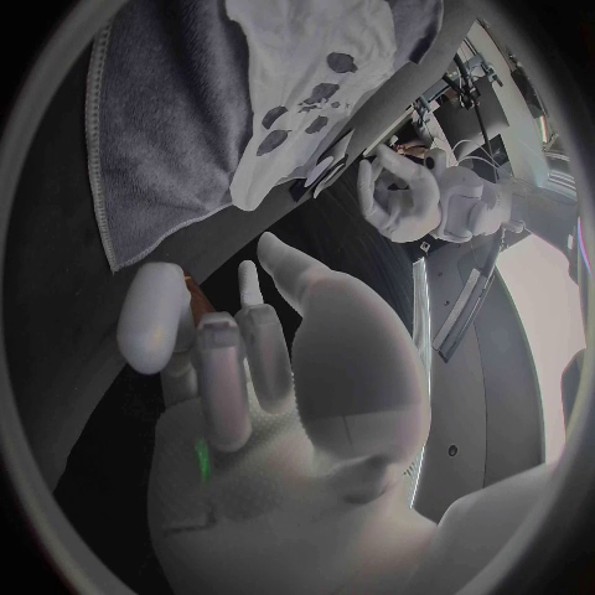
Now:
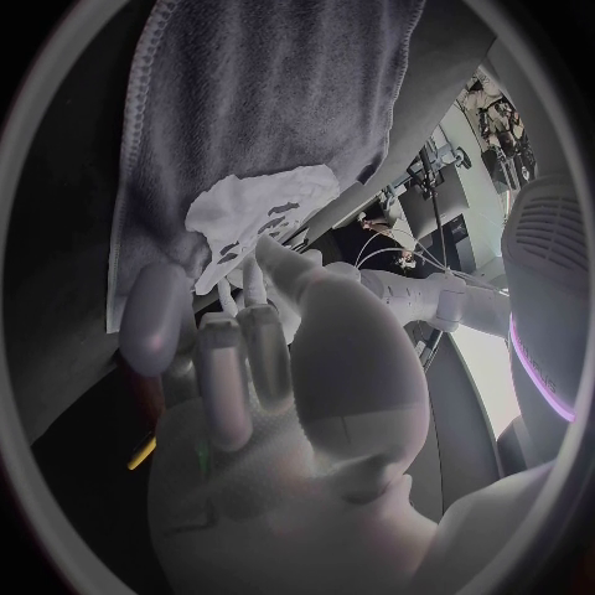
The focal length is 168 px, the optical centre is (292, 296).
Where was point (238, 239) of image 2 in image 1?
[285, 105]
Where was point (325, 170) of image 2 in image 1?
[386, 19]
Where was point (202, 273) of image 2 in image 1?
[240, 164]
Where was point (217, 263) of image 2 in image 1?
[257, 152]
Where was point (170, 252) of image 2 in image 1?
[193, 85]
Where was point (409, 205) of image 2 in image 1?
[447, 121]
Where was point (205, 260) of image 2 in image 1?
[243, 136]
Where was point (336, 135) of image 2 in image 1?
out of view
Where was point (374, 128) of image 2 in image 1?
out of view
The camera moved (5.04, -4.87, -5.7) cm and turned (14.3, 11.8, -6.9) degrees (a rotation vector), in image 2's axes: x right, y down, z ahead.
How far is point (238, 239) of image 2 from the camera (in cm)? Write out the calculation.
Same point in image 1: (285, 105)
Lens distortion: too large to triangulate
Depth by eye ≈ 19.9 cm
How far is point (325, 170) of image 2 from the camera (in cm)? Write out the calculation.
Same point in image 1: (386, 19)
Lens distortion: too large to triangulate
Depth by eye ≈ 16.8 cm
